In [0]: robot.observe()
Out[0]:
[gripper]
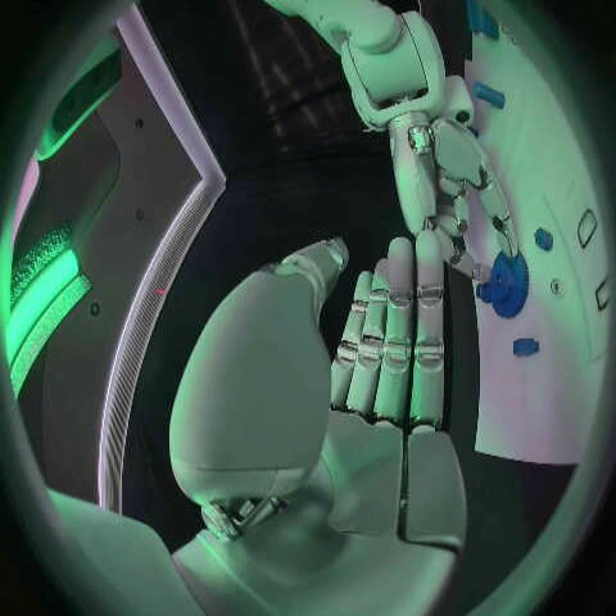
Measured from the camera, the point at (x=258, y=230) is 0.933 meters away.
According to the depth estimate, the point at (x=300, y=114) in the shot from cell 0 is 0.994 meters from the camera.
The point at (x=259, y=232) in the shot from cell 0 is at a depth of 0.918 meters.
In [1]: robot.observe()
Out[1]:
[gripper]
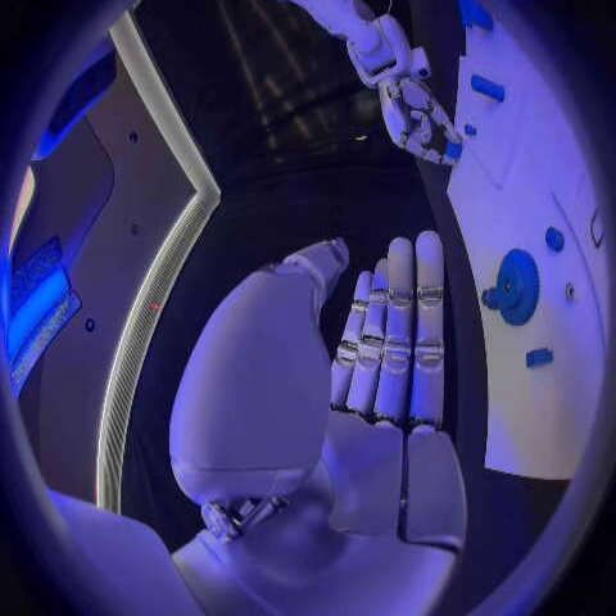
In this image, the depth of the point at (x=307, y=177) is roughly 1.053 meters.
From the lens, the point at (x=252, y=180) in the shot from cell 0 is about 1.229 meters away.
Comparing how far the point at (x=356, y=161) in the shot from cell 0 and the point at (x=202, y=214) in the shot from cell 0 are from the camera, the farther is the point at (x=202, y=214) in the shot from cell 0.
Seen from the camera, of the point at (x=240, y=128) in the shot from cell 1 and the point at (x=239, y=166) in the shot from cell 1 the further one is the point at (x=239, y=166) in the shot from cell 1.
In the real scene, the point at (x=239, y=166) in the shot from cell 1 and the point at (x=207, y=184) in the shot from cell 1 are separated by 0.315 meters, point to point.
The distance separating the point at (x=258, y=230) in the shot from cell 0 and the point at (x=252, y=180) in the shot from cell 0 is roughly 0.591 meters.
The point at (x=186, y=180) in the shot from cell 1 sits 1.059 meters from the camera.
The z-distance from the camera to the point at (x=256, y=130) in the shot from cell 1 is 1.104 meters.
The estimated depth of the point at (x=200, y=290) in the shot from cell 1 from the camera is 0.906 meters.
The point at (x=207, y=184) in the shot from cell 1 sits 1.214 meters from the camera.
